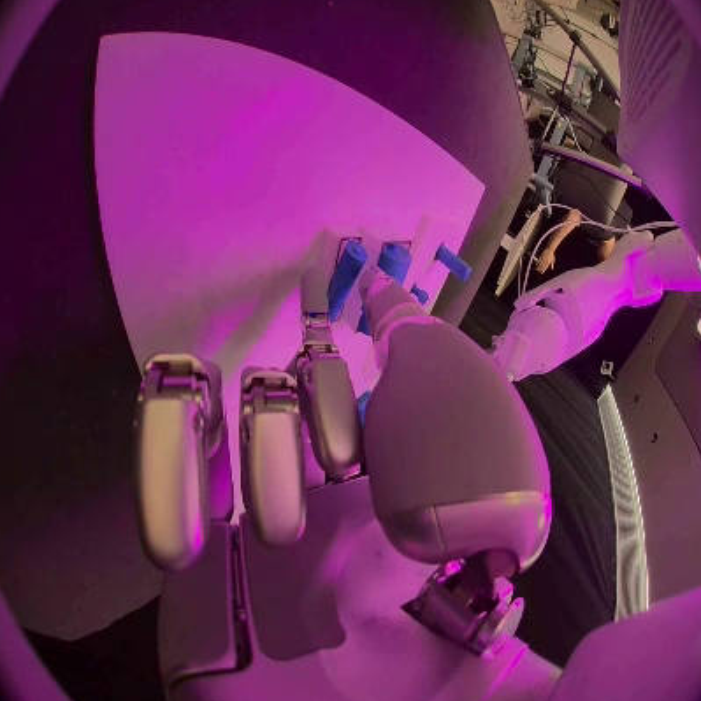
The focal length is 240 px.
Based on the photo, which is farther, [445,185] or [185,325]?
[445,185]

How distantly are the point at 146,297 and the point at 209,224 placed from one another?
3.8cm

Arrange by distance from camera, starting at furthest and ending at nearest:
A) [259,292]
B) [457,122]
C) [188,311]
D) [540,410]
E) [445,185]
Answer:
[540,410] > [445,185] > [457,122] > [259,292] > [188,311]

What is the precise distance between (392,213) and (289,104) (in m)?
0.110

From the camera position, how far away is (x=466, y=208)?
0.271 meters

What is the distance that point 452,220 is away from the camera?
0.837 feet

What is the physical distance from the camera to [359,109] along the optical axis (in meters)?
0.104

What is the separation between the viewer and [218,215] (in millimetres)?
87

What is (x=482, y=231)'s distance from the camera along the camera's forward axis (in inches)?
14.98

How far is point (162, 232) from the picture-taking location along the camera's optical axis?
2.86 inches

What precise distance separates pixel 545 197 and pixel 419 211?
1.342 m

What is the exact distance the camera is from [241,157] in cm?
8.1

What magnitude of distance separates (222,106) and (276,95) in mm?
24

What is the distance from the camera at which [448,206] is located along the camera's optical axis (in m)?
0.231

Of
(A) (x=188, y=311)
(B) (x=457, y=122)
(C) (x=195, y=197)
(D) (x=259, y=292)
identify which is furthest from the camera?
(B) (x=457, y=122)

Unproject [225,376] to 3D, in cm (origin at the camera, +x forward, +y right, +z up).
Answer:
(14.0, -8.0, -1.4)

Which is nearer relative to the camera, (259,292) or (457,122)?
(259,292)

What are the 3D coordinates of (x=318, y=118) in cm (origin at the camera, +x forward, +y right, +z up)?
(9.3, -1.6, 9.0)

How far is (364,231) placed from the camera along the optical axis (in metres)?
0.161

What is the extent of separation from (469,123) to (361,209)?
0.512ft

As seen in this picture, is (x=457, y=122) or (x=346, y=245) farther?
(x=457, y=122)

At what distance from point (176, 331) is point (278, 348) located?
0.074 m

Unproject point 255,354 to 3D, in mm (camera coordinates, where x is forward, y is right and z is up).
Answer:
(150, -63, -2)
